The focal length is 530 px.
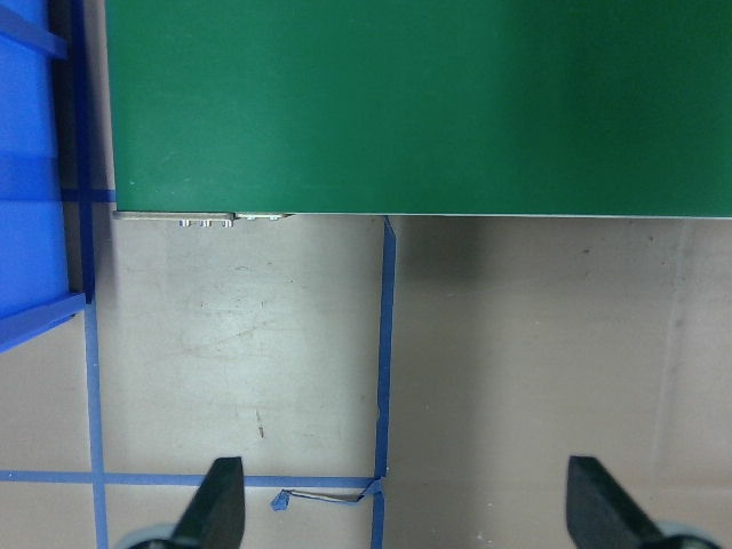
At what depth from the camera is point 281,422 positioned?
0.45 metres

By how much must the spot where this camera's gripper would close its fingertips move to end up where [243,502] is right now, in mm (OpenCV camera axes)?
(-47, 5, -13)

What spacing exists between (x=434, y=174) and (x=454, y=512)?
0.985 ft

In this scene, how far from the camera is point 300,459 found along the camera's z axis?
45.4 cm

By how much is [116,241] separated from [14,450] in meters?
0.20

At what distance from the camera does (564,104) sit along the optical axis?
0.34m

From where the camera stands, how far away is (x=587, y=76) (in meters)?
0.34

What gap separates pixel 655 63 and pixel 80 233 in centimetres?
43.4

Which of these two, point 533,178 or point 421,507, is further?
point 421,507

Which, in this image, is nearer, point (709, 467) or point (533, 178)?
point (533, 178)

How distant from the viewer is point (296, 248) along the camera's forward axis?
0.43m

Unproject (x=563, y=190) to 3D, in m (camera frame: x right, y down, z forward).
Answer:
(0.129, -0.057, 0.352)

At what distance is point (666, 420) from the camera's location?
0.46m

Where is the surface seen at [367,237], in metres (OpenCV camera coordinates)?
(-0.001, -0.032, 0.425)

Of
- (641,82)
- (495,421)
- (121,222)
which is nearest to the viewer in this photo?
(641,82)

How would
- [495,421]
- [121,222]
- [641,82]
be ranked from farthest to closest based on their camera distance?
[495,421] → [121,222] → [641,82]

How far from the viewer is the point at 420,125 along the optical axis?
13.55 inches

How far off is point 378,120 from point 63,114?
0.25m

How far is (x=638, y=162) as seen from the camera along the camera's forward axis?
352mm

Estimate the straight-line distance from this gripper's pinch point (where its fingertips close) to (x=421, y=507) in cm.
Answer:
33.7

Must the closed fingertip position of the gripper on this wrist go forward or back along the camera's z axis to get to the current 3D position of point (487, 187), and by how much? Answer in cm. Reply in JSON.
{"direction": "forward", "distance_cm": 19.0}

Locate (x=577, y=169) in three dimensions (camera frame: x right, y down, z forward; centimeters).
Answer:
(13.7, -7.1, 35.1)

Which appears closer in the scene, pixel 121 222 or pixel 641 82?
pixel 641 82

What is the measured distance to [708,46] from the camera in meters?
0.34

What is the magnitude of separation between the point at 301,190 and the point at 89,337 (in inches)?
9.00

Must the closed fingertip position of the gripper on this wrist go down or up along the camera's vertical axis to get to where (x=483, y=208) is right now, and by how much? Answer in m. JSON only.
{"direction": "up", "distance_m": 0.103}

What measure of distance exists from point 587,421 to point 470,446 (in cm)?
10.2
